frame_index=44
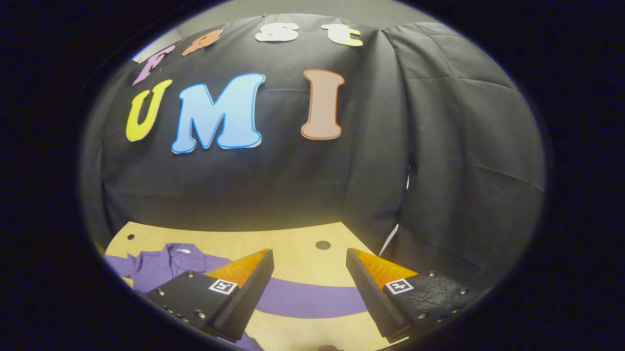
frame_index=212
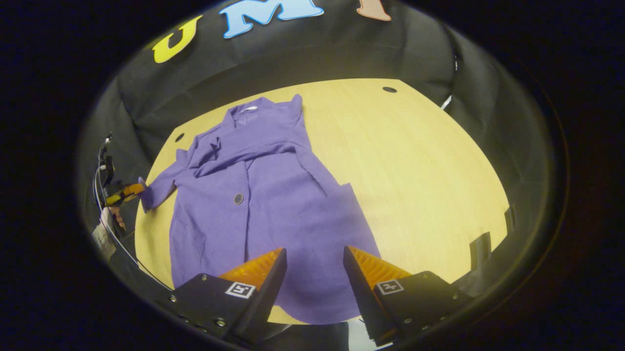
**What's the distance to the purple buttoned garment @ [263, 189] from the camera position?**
The purple buttoned garment @ [263, 189] appears at a camera distance of 259 mm.

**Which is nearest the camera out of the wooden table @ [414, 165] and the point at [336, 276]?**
Of the wooden table @ [414, 165] and the point at [336, 276], the lower depth value goes to the point at [336, 276].

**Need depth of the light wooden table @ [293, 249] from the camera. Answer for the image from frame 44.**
In camera coordinates, the light wooden table @ [293, 249] has a depth of 478 mm.

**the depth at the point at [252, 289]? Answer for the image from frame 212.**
The distance from the camera to the point at [252, 289] is 63 mm.

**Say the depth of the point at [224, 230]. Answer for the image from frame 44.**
The camera sees the point at [224, 230] at a depth of 543 mm.

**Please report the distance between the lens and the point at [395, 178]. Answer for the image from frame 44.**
From where the picture was taken, the point at [395, 178] is about 614 mm away.

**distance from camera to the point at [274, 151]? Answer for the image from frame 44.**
The point at [274, 151] appears at a camera distance of 517 mm.

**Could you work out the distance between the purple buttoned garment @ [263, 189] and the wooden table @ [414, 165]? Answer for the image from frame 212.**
A straight line from the purple buttoned garment @ [263, 189] to the wooden table @ [414, 165] would be 287 mm long.

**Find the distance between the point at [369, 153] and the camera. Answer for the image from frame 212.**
The z-distance from the camera to the point at [369, 153] is 286 mm.

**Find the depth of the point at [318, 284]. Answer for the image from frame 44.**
The distance between the lens and the point at [318, 284] is 317 mm.

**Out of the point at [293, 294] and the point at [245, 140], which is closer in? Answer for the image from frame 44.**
In the depth comparison of the point at [293, 294] and the point at [245, 140], the closer one is the point at [293, 294].

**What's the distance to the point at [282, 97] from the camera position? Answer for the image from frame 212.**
The point at [282, 97] has a depth from the camera of 478 mm.

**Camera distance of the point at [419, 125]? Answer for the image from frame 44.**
Along the camera's viewing axis, the point at [419, 125] is 501 mm out.

